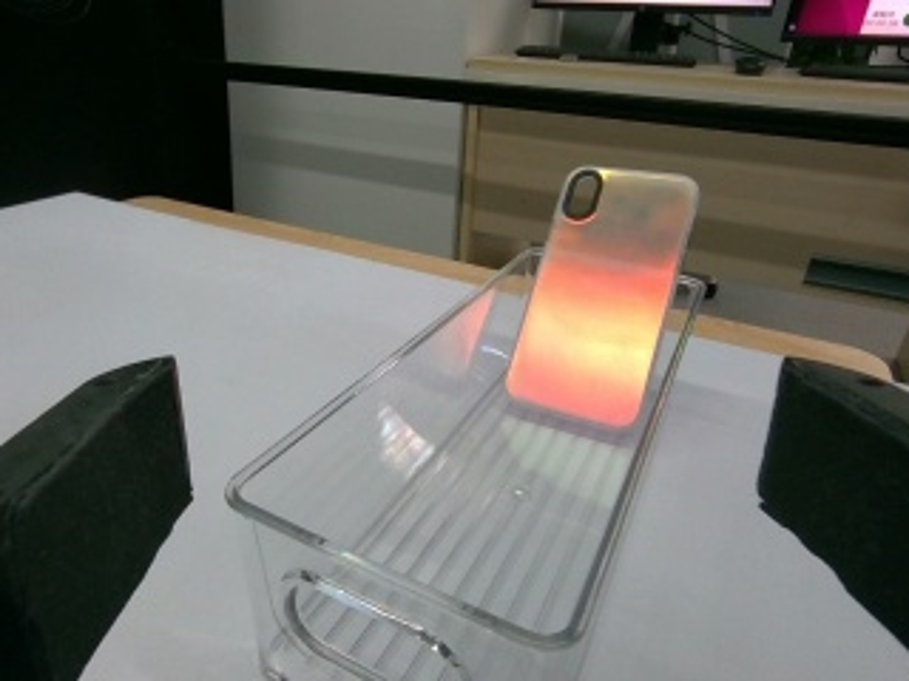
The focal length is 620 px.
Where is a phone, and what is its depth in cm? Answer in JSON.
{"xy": [600, 305], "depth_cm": 33.0}
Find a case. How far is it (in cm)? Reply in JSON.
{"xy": [436, 503], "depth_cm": 26.7}
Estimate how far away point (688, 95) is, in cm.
124.5
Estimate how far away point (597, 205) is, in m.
0.346
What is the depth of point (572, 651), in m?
0.131
